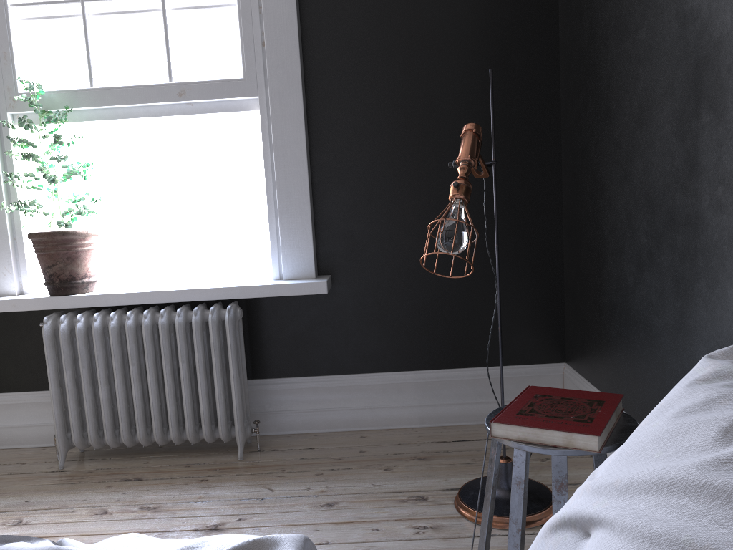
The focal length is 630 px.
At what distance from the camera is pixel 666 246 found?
7.52 feet

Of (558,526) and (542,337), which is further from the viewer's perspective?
(542,337)

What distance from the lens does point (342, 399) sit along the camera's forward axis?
368cm

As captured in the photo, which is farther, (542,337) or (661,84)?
(542,337)

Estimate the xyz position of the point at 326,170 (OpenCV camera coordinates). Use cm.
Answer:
(-22, -65, 354)

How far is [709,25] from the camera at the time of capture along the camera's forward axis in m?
1.92

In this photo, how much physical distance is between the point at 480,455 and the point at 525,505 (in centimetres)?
122

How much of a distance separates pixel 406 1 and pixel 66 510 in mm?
3044

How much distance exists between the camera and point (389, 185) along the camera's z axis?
3.54m

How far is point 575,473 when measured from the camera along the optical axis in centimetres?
296

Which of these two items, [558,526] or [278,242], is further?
[278,242]

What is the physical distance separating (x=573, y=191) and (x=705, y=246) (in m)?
1.37

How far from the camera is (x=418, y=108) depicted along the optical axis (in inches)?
137

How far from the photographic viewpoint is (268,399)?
3.69 metres

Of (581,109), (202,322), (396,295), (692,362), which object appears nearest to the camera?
(692,362)

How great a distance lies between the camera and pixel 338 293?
363 cm

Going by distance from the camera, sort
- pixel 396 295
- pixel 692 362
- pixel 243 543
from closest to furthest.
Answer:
pixel 243 543 < pixel 692 362 < pixel 396 295

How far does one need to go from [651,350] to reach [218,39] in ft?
8.60

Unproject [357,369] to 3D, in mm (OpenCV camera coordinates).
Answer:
(-52, 476, 3680)

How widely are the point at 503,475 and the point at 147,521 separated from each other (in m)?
1.53

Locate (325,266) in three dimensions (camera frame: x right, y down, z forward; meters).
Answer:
(-0.23, -0.12, 3.61)

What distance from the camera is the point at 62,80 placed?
11.2 ft

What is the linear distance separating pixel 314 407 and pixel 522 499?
2207 mm
